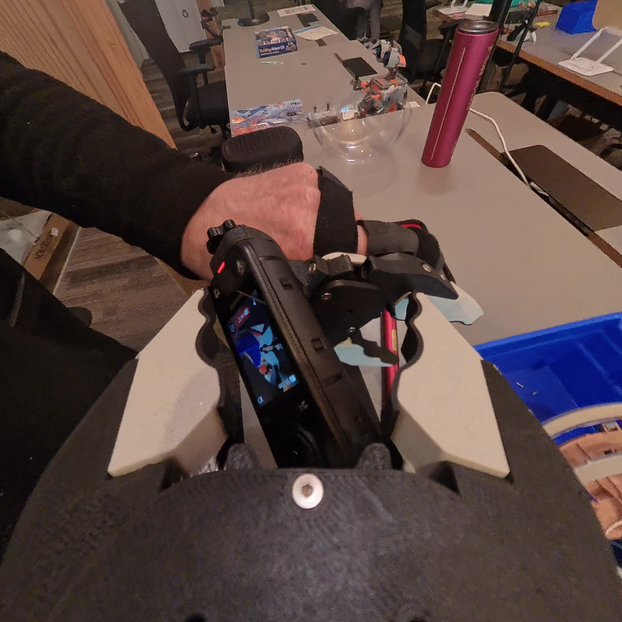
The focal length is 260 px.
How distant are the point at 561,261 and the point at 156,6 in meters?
6.767

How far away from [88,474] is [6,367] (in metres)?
0.144

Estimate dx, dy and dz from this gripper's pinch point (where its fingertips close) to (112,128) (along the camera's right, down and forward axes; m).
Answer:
(-0.145, -0.118, 0.038)

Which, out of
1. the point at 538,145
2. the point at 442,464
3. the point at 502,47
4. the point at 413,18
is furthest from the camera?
the point at 413,18

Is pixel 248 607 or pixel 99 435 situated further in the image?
pixel 99 435

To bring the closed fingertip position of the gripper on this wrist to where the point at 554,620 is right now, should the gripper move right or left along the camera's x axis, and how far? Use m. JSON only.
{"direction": "right", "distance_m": 0.033}

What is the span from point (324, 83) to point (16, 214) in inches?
97.32

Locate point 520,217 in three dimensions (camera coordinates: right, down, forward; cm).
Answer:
(36.7, -16.5, 45.8)

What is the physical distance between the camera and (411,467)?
7.0 cm

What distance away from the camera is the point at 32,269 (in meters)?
1.747

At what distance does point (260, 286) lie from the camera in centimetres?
10.6

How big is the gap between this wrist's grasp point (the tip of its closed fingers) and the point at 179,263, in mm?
118

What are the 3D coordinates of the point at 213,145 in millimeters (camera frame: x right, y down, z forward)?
(-968, -1649, 2602)

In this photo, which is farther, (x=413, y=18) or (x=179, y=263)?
(x=413, y=18)

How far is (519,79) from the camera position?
2.486 meters

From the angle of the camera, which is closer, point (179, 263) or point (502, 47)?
point (179, 263)

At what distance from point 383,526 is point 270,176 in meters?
0.198

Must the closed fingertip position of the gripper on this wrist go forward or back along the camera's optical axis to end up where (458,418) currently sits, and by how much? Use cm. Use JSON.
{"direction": "back", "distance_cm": 8.5}

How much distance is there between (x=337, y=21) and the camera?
3326 millimetres

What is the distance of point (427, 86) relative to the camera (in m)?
2.451

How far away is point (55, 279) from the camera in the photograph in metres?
1.868

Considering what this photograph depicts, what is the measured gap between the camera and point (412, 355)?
0.322ft

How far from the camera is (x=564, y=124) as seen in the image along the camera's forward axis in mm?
1890

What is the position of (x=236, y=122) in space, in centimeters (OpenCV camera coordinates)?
(-29.7, -75.5, 104.8)

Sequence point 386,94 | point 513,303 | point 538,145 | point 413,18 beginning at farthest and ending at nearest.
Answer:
point 413,18 > point 386,94 > point 538,145 > point 513,303

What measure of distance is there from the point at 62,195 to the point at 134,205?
64 mm

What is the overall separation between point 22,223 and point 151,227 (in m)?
2.719
